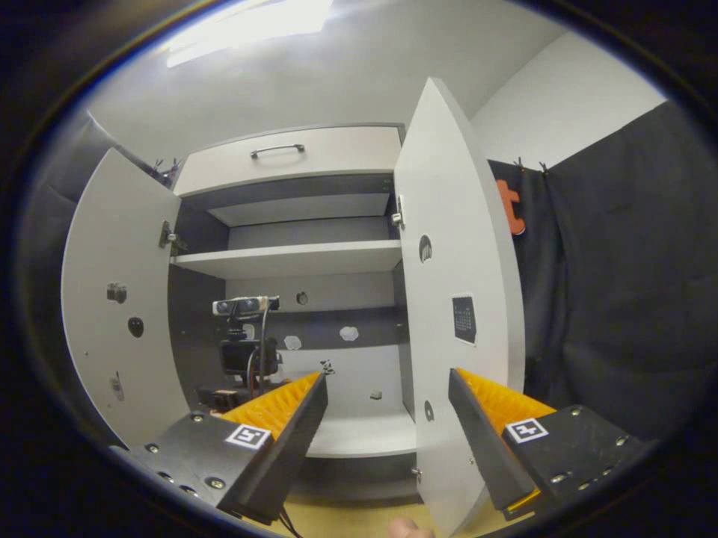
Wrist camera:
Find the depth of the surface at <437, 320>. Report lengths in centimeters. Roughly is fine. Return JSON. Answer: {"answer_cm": 25}
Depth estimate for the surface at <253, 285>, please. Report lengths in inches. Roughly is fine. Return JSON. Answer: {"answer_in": 28}
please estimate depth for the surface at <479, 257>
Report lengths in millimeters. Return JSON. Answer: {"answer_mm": 156}
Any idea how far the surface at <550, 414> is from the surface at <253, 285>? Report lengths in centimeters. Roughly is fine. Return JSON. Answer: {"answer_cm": 76}
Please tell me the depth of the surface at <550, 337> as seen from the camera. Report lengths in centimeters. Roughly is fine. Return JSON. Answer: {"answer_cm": 74}
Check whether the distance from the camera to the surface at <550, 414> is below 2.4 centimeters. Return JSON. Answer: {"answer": false}
